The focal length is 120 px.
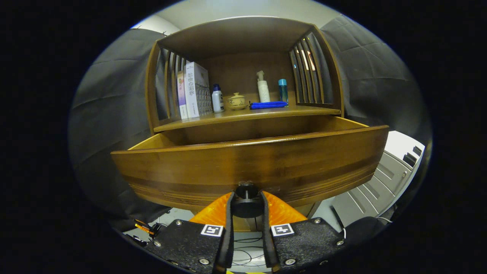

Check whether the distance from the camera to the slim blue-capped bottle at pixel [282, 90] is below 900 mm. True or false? true
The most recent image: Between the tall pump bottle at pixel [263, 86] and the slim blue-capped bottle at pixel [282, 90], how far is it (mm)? 86 mm
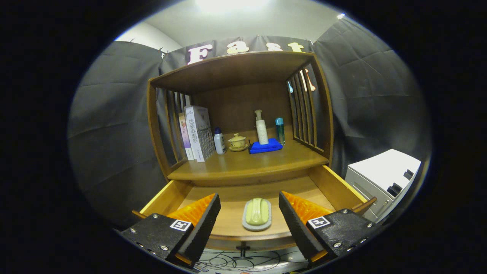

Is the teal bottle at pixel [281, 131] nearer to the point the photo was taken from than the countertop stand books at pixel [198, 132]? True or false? false
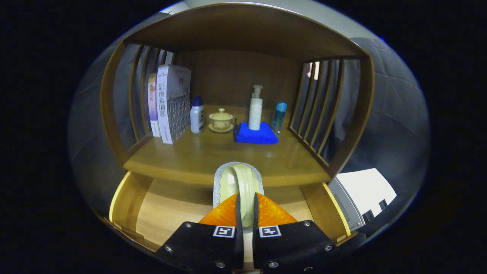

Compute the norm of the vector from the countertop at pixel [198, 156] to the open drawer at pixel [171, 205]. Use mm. 182 mm
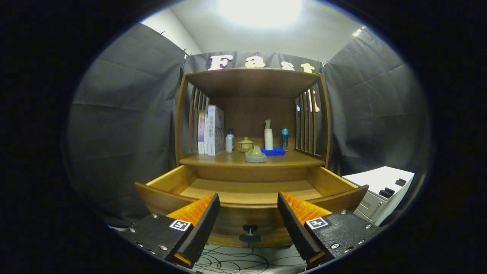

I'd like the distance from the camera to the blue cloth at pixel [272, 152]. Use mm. 562 mm
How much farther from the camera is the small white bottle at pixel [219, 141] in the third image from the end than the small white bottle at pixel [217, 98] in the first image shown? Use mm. 73 mm
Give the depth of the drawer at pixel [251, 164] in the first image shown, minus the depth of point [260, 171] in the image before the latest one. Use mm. -119 mm
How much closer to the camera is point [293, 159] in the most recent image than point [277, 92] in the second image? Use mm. 149 mm
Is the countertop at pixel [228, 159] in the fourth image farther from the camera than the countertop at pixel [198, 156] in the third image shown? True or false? true
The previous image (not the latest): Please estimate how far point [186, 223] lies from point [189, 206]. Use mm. 260 mm
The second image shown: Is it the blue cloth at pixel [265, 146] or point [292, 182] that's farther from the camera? the blue cloth at pixel [265, 146]
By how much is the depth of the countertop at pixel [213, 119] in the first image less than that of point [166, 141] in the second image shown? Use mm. 622 mm
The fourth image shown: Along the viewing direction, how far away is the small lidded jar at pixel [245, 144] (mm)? 612 mm
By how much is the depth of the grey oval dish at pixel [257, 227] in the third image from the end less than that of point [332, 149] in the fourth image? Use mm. 820 mm
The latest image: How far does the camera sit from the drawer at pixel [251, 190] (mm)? 424 mm
